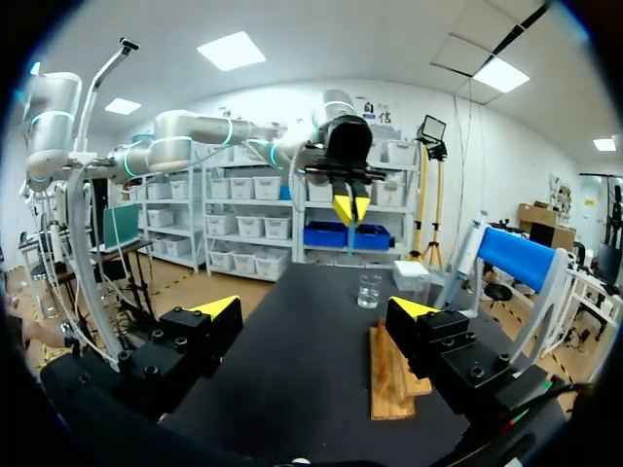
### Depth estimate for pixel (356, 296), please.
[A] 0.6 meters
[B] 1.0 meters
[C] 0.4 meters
[A] 0.6 meters

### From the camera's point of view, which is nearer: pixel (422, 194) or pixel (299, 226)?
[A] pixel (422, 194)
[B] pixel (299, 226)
[A] pixel (422, 194)

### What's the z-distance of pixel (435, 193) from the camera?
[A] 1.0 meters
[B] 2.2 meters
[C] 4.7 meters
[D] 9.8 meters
[B] 2.2 meters

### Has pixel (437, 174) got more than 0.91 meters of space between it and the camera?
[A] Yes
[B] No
[A] Yes

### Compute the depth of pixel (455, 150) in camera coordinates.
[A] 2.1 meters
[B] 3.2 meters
[A] 2.1 meters

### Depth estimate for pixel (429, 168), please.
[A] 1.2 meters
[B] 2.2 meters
[B] 2.2 meters

